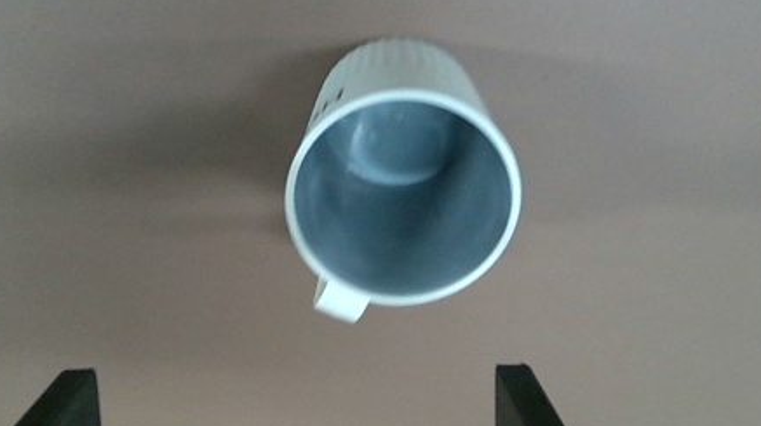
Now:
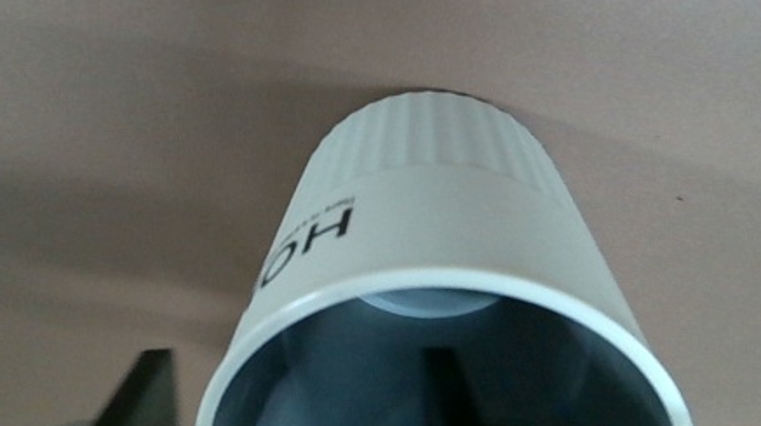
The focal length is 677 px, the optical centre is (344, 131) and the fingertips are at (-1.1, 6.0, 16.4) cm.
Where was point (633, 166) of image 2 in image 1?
[512, 63]
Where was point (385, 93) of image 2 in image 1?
[359, 43]
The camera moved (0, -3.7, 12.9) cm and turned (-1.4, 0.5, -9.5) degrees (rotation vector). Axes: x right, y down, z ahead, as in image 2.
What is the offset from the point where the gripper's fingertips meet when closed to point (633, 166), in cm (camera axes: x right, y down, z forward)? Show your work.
In image 1: (512, 63)
Lens distortion: small
Without the rotation = (512, 63) rotated by (1.4, -0.5, 9.5) degrees = (516, 75)
Parallax in x = 516 - 633 = -117 px
Pixels from centre = 516 - 344 = 172 px
Depth = (focal length * move right - pixels from centre * move ahead) / parallax = (677 * 0 - 172 * 12.9) / (-117) = (0 - 2218.8) / (-117) = -2218.8 / (-117) = 19.0 cm
Right of the camera = (x - centre x) * depth / focal length = (633 - 344) * 19.0 / 677 = 8.1 cm
Down from the camera = (y - centre y) * depth / focal length = (166 - 131) * 19.0 / 677 = 1.0 cm
Offset = (right, down, depth) - fingertips = (8.1, 1.0, 19.0) - (-1.1, 6.0, 16.4) = (9.2, -5.0, 2.6) cm
Between the fingers? no
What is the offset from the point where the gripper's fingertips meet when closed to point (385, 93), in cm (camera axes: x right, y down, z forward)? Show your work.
In image 1: (359, 43)
Lens distortion: small
Without the rotation = (359, 43) rotated by (1.4, -0.5, 9.5) degrees = (369, 29)
Parallax in y = 29 - 93 = -64 px
Pixels from centre = 29 - 131 = -102 px
Depth = (focal length * move down - pixels from centre * move ahead) / parallax = (677 * (-3.7) - (-102) * 12.9) / (-64) = (-2504.9 - (-1315.8)) / (-64) = -1189.1 / (-64) = 18.6 cm
Right of the camera = (x - centre x) * depth / focal length = (385 - 344) * 18.6 / 677 = 1.1 cm
Down from the camera = (y - centre y) * depth / focal length = (93 - 131) * 18.6 / 677 = -1.0 cm
Offset = (right, down, depth) - fingertips = (1.1, -1.0, 18.6) - (-1.1, 6.0, 16.4) = (2.2, -7.0, 2.2) cm
Between the fingers? no
